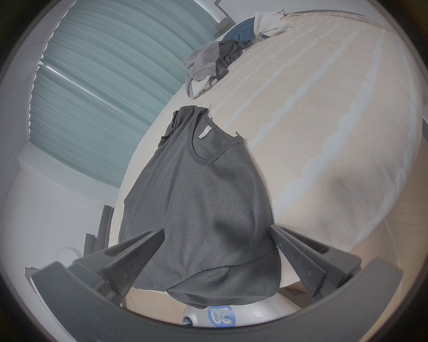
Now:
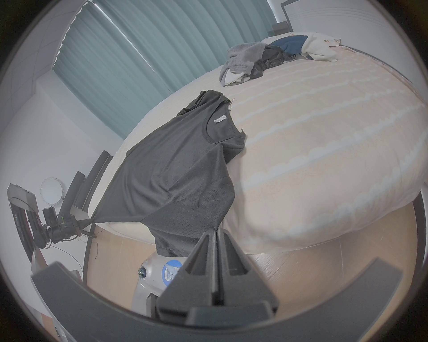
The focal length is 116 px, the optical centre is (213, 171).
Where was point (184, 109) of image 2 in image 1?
[162, 137]
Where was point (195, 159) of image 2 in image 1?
[195, 191]
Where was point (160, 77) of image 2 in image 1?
[132, 116]
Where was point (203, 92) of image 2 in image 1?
[176, 112]
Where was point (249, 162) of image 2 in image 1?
[269, 171]
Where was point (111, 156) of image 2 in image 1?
[113, 209]
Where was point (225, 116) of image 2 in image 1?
[209, 127]
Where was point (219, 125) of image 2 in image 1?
[206, 139]
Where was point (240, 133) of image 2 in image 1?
[236, 137]
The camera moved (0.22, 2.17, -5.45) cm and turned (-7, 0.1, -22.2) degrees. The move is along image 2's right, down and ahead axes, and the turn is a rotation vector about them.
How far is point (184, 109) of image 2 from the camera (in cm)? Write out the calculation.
Match in image 1: (162, 137)
Lens distortion: too large to triangulate
Depth by eye: about 39.2 cm
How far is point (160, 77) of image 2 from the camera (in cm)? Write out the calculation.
Match in image 1: (132, 116)
Lens distortion: too large to triangulate
Depth by eye: about 128.1 cm
